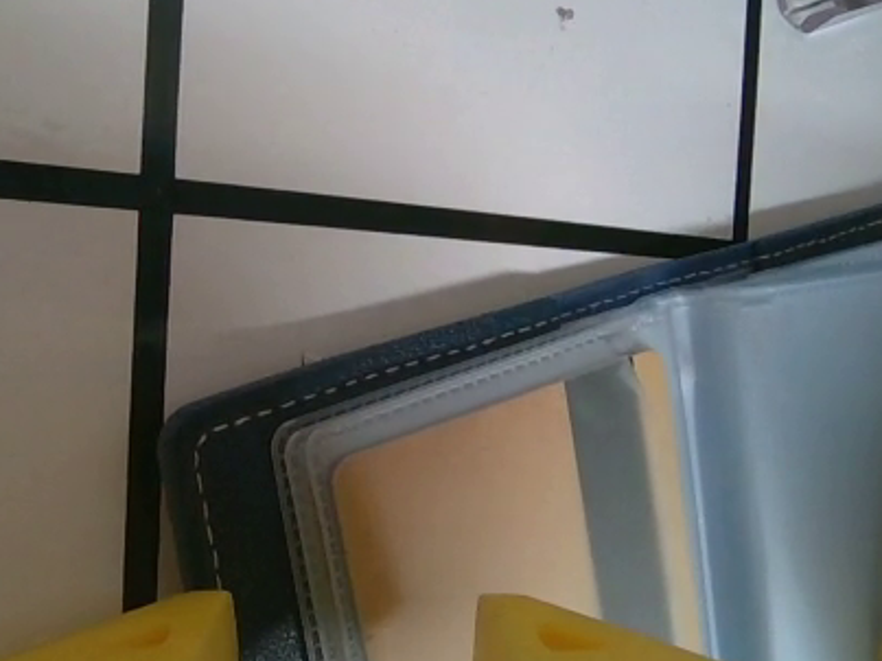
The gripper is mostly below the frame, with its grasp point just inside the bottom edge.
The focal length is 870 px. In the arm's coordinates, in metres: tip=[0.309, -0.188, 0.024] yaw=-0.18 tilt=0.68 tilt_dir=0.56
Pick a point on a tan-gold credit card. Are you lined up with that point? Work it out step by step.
Tan-gold credit card: pixel (493, 524)
Spot straight below the gripper: (328, 615)
Error right in the picture ≈ 0.023 m
Error up in the picture ≈ 0.008 m
Picture right, in the arm's axes = (cos(yaw), sin(yaw)) = (cos(-0.18), sin(-0.18)) = (0.984, -0.179)
Picture up, in the arm's axes = (-sin(yaw), cos(yaw)) = (0.179, 0.984)
Move = error right · picture right + error up · picture up = 0.023 · (0.984, -0.179) + 0.008 · (0.179, 0.984) = (0.024, 0.004) m
Goal = tip + move = (0.309, -0.188) + (0.024, 0.004) = (0.333, -0.184) m
Distance to move = √(0.024² + 0.004²) = 0.024 m
Lined up (within 0.02 m)? 0.024 ≥ 0.02, so no
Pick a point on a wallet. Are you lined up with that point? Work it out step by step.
Wallet: pixel (224, 486)
Spot straight below the gripper: (328, 615)
Error right in the picture ≈ -0.013 m
Error up in the picture ≈ 0.016 m
Picture right, in the arm's axes = (cos(yaw), sin(yaw)) = (cos(-0.18), sin(-0.18)) = (0.984, -0.179)
Picture up, in the arm's axes = (-sin(yaw), cos(yaw)) = (0.179, 0.984)
Move = error right · picture right + error up · picture up = -0.013 · (0.984, -0.179) + 0.016 · (0.179, 0.984) = (-0.010, 0.018) m
Goal = tip + move = (0.309, -0.188) + (-0.010, 0.018) = (0.299, -0.170) m
Distance to move = √((-0.010)² + 0.018²) = 0.021 m
Lined up (within 0.02 m)? 0.021 ≥ 0.02, so no
